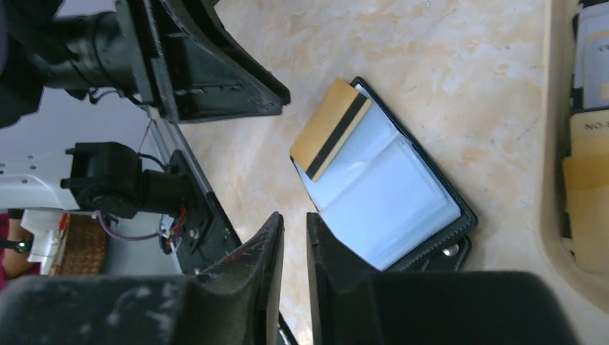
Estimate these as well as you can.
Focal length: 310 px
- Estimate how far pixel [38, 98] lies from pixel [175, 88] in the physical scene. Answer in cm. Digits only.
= 12.9
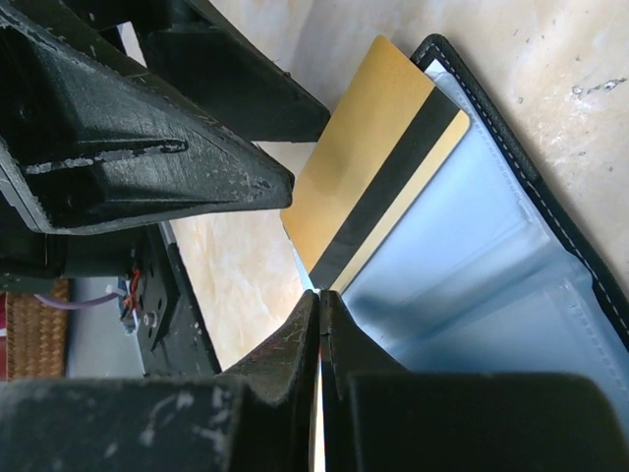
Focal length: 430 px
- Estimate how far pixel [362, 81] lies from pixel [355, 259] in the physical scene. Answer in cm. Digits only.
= 6.2
